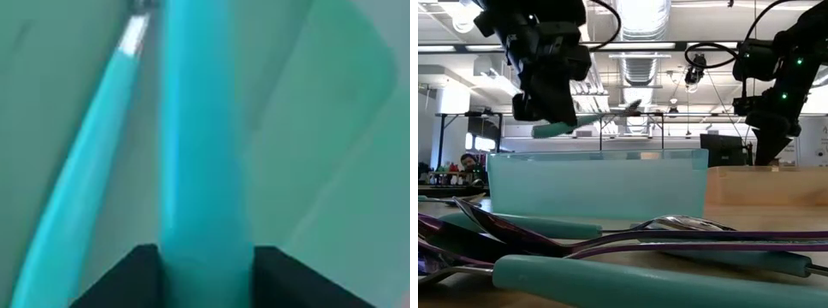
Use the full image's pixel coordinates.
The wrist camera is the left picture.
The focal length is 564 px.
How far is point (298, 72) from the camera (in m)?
0.244
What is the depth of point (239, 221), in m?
0.103
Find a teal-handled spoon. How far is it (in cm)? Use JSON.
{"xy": [195, 98], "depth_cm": 10.7}
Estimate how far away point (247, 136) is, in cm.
23.3
